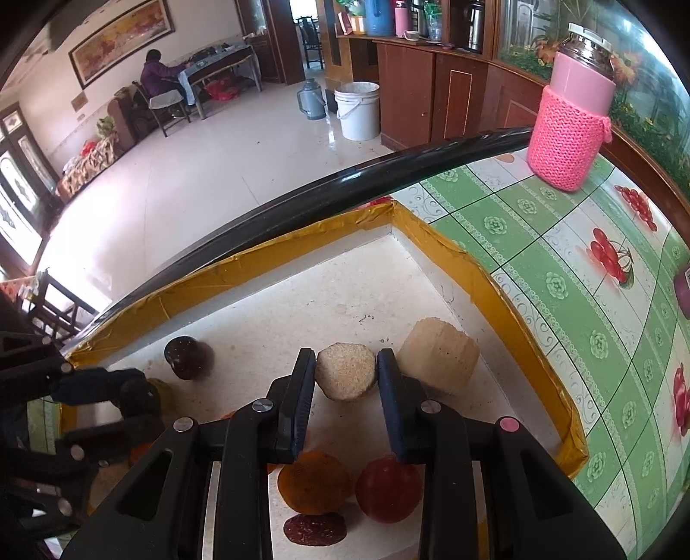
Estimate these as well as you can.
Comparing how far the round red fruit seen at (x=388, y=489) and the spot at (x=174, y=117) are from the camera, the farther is the spot at (x=174, y=117).
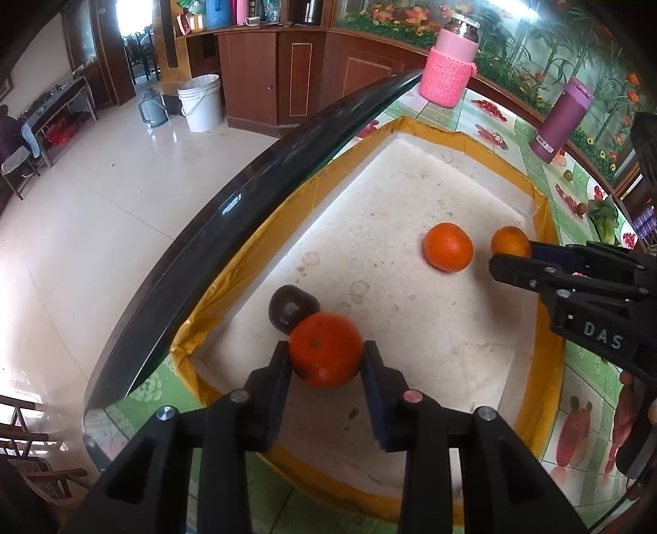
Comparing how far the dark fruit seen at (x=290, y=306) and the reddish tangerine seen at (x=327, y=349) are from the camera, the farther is the dark fruit.
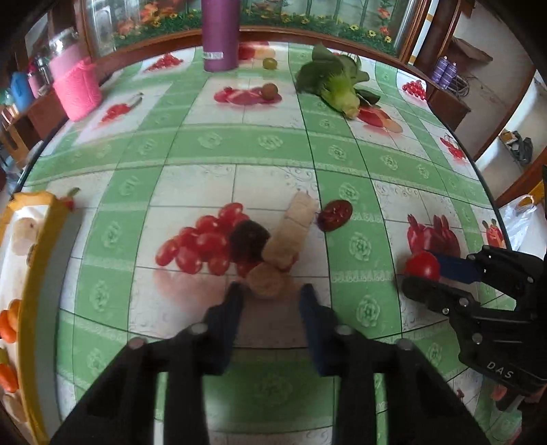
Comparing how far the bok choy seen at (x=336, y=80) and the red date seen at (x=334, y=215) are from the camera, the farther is the bok choy.
